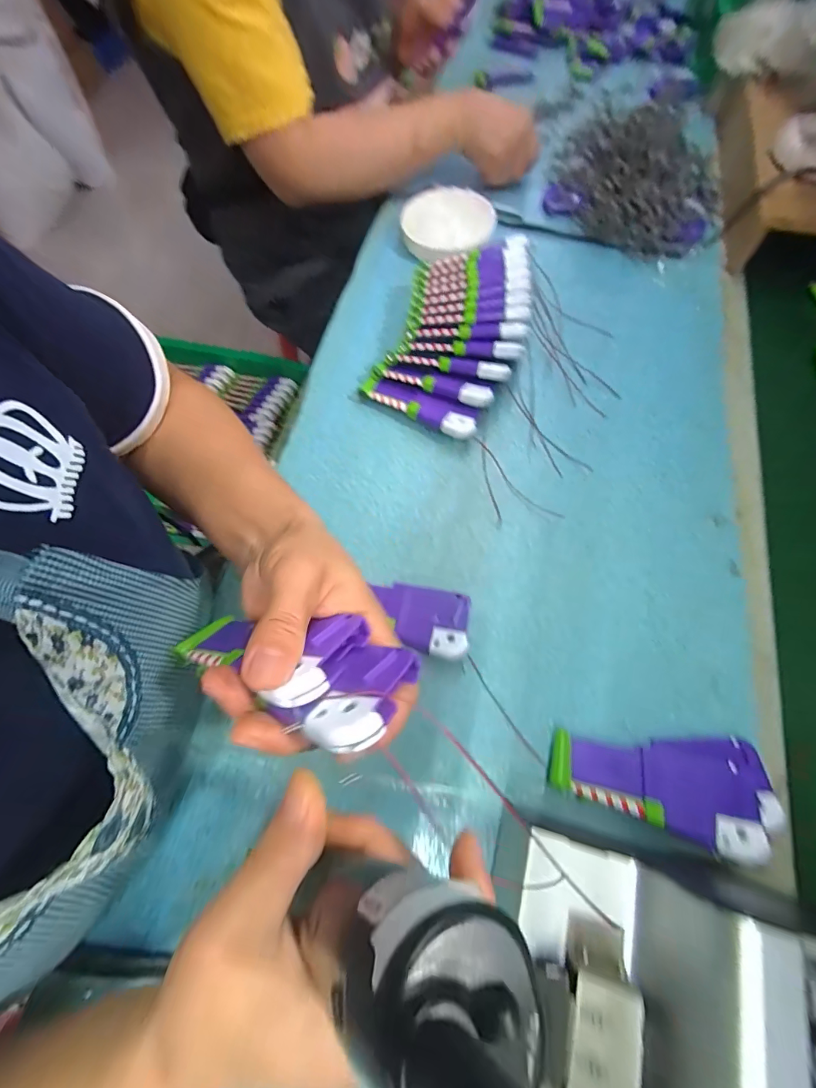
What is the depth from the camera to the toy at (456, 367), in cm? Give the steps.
Edges: (386, 357), (511, 375)
Physical size across the view ≈ 12.1 cm
Apparent size = √((511 - 386)² + (375 - 357)²) = 126 px
Focal length ≈ 430 px
Distance = focal length × physical size / apparent size = 430 × 12.1 / 126 = 41.3 cm
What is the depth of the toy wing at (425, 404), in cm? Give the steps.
Edges: (360, 386), (477, 429)
Physical size across the view ≈ 11.9 cm
Apparent size = √((477 - 360)² + (429 - 386)²) = 125 px
Distance = focal length × physical size / apparent size = 430 × 11.9 / 125 = 40.9 cm
